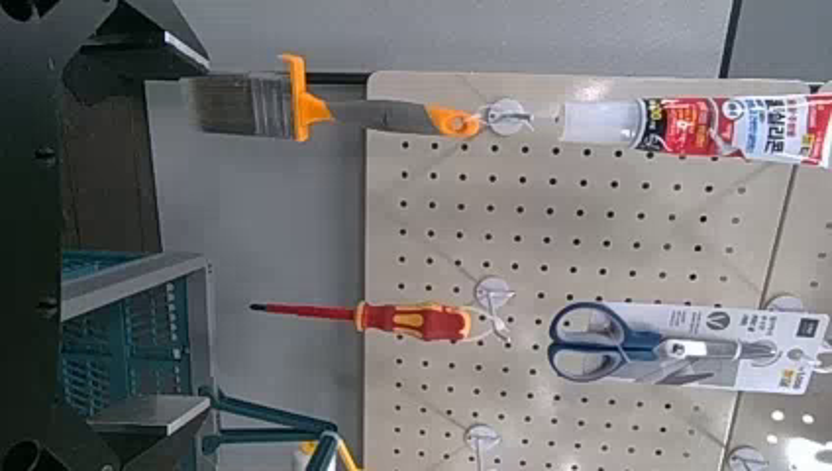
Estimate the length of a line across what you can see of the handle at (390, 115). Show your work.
Real size ≈ 12.9 cm
Opposite edges: (328, 108), (480, 125)
Apparent size = √((480 - 328)² + (125 - 108)²) = 153 px
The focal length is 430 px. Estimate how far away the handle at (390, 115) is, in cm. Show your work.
Depth = focal length × real size / apparent size = 430 × 12.9 / 153 = 36.3 cm
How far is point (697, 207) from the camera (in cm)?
40.1
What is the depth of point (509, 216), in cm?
41.9
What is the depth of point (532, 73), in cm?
39.1
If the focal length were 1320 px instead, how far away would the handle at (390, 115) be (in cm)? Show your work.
Depth = focal length × real size / apparent size = 1320 × 12.9 / 153 = 111.3 cm
